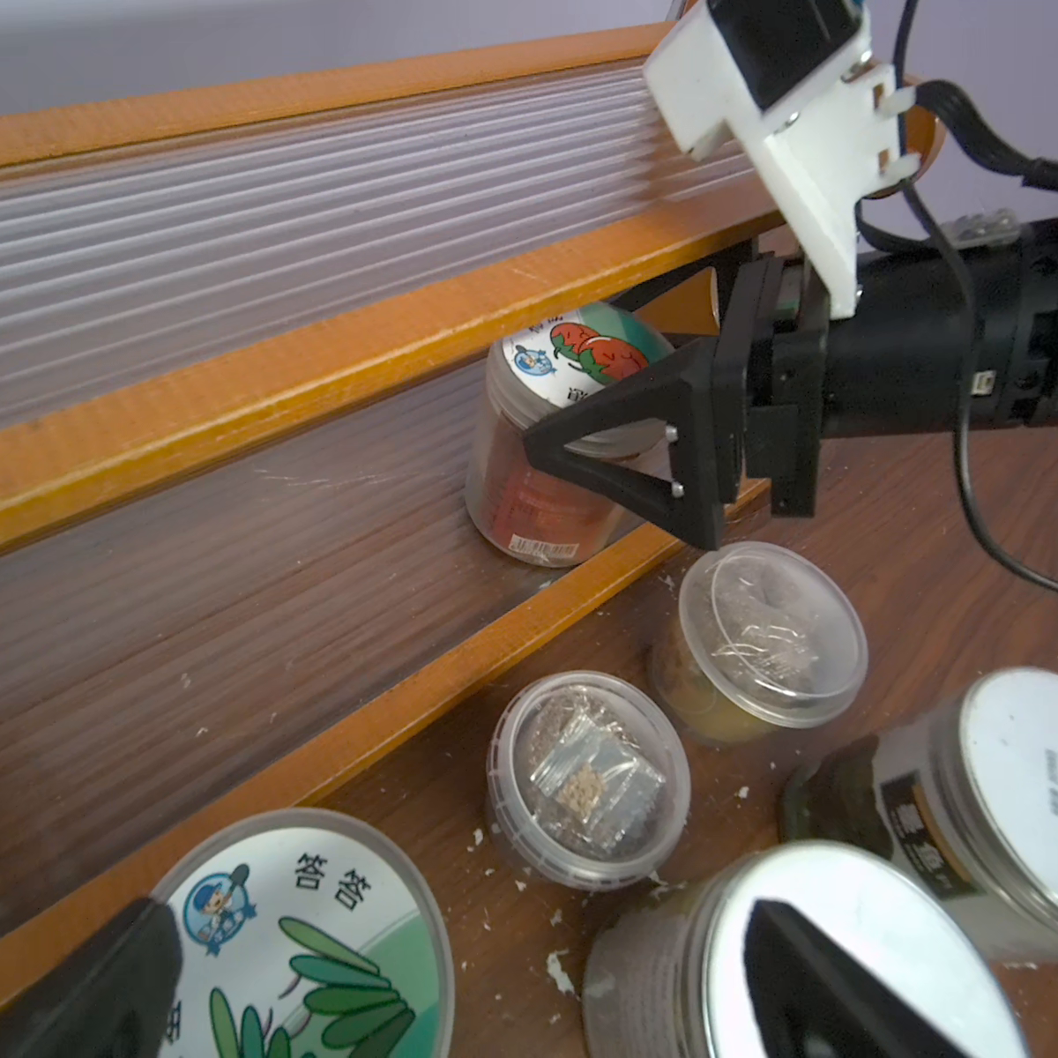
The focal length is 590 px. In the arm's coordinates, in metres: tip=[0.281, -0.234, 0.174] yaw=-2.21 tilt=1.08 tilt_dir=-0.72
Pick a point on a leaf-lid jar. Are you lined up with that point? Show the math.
Leaf-lid jar: pixel (331, 926)
Going straight down, the gripper lands at: (408, 935)
Offset right in the picture ≈ -0.020 m
Offset up in the picture ≈ 0.001 m
Picture right, in the arm's axes = (cos(yaw), sin(yaw)) = (cos(-2.21), sin(-2.21)) = (-0.597, -0.803)
Picture up, in the arm's axes = (-sin(yaw), cos(yaw)) = (0.803, -0.597)
Move = offset right × picture right + offset up × picture up = -0.020 × (-0.597, -0.803) + 0.001 × (0.803, -0.597) = (0.013, 0.015) m
Goal = tip + move = (0.281, -0.234) + (0.013, 0.015) = (0.294, -0.219) m
Length of the move = √(0.013² + 0.015²) = 0.01985 m
Lined up (within 0.02 m)? 0.01985 < 0.02, so yes
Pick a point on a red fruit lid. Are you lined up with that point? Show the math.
Red fruit lid: pixel (570, 357)
Going straight down, the gripper lands at: (408, 935)
Offset right in the picture ≈ 0.056 m
Offset up in the picture ≈ 0.189 m
Picture right, in the arm's axes = (cos(yaw), sin(yaw)) = (cos(-2.21), sin(-2.21)) = (-0.597, -0.803)
Picture up, in the arm's axes = (-sin(yaw), cos(yaw)) = (0.803, -0.597)
Move = offset right × picture right + offset up × picture up = 0.056 × (-0.597, -0.803) + 0.189 × (0.803, -0.597) = (0.118, -0.158) m
Goal = tip + move = (0.281, -0.234) + (0.118, -0.158) = (0.399, -0.392) m
Length of the move = √(0.118² + (-0.158)²) = 0.197 m
Lined up (within 0.02 m)? 0.197 ≥ 0.02, so no
